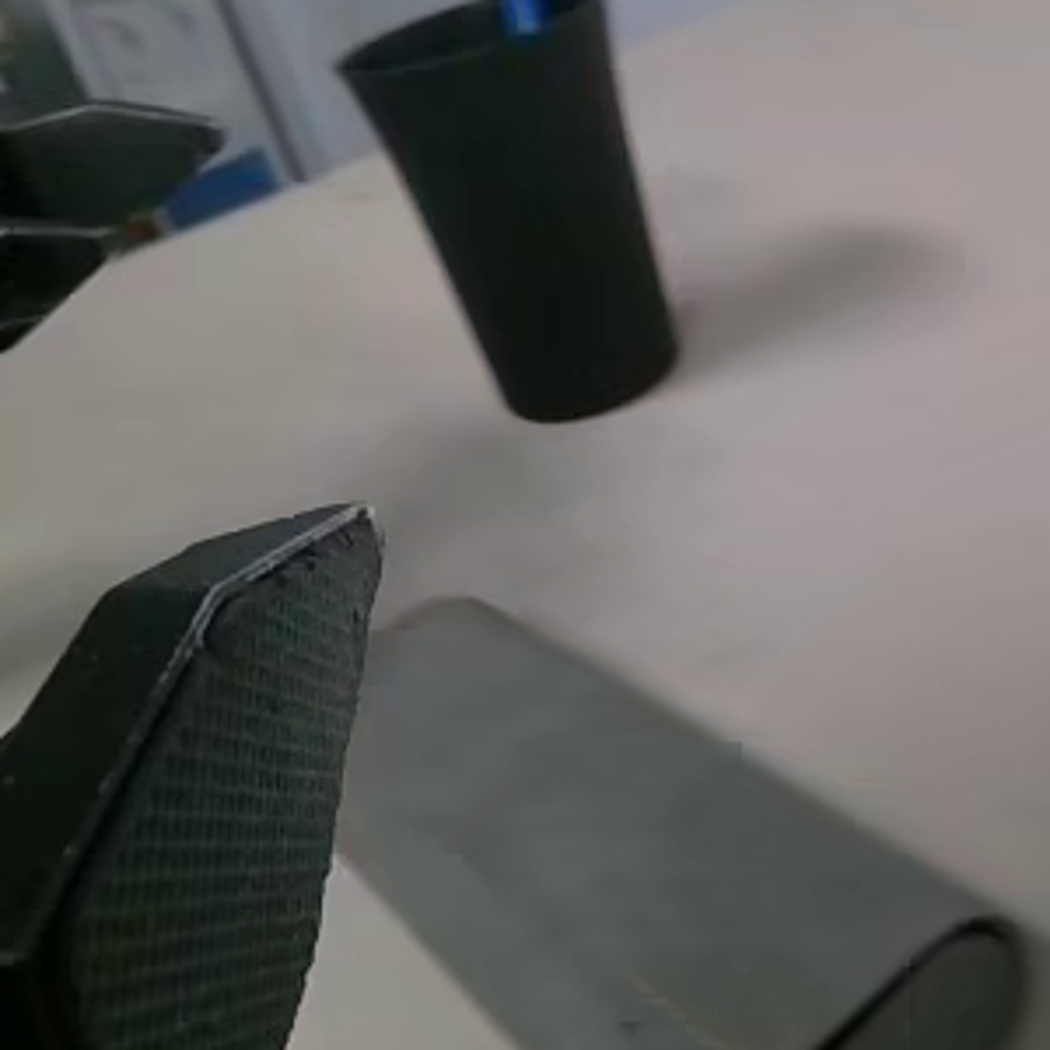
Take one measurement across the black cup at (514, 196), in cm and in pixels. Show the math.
True size ≈ 13.9 cm
Endpoints: (466, 4), (570, 418)
Size in the image = √((570 − 466)² + (418 − 4)²) = 427 px
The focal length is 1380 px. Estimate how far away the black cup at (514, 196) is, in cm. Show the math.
Depth = focal length × true size / size in the image = 1380 × 13.9 / 427 = 44.9 cm
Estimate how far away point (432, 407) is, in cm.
46.8
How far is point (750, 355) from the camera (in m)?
0.44
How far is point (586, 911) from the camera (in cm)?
20.9
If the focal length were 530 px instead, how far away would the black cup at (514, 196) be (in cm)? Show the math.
Depth = focal length × true size / size in the image = 530 × 13.9 / 427 = 17.3 cm
